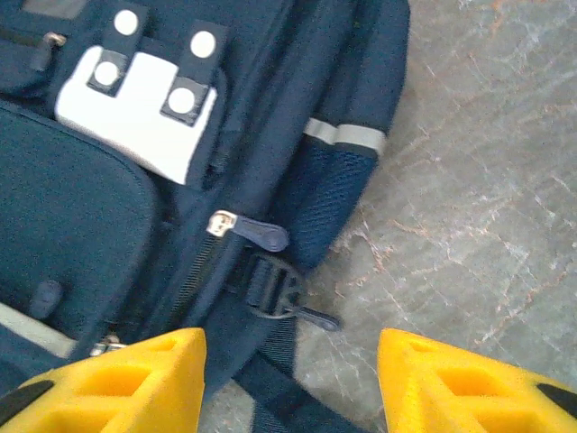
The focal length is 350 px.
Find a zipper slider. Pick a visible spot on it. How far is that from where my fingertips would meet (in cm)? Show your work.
Where the fingertips would meet: at (293, 346), depth ~ 9.3 cm
Zipper slider: at (52, 41), depth ~ 24.2 cm
Ahead = object depth - fingertip depth = 24.2 - 9.3 = 14.9 cm
Right of the fingertips ~ -16.6 cm
Down from the fingertips ~ -15.5 cm
Total distance = sqrt(ahead**2 + right**2 + down**2) = sqrt(14.9**2 + (-16.6)**2 + (-15.5)**2) = 27.2 cm
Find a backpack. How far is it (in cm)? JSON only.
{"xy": [193, 144], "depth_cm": 19.4}
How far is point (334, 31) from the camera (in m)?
0.19
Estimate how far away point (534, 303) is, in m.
0.18
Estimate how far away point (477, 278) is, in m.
0.20
